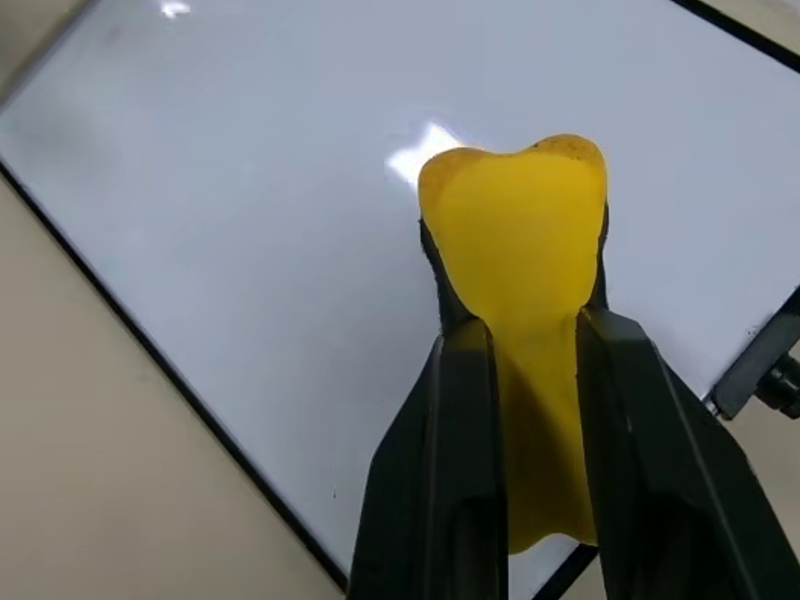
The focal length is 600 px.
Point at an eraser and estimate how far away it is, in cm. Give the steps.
Location: (512, 211)
Edge pixels: (509, 153), (552, 533)
Size in pixels = √((552 − 509)² + (533 − 153)²) = 382 px
Real size ≈ 6.4 cm
Depth = focal length × real size / size in pixels = 600 × 6.4 / 382 = 10.1 cm
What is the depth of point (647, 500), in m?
0.063
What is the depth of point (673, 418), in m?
0.069
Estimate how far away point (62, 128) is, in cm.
22.7
